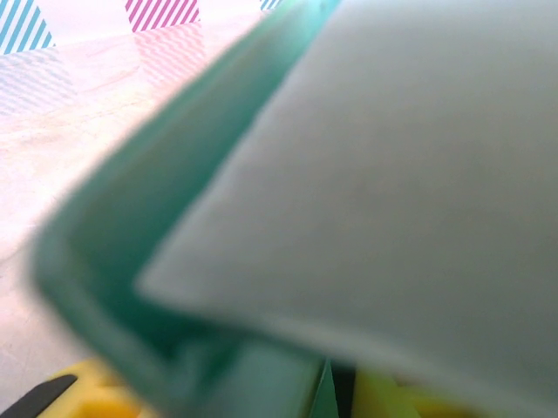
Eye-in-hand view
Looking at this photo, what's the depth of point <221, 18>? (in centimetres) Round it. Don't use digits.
forty-two centimetres

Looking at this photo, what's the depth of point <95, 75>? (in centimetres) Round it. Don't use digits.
thirty centimetres

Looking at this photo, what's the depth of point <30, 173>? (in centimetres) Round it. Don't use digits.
nineteen centimetres

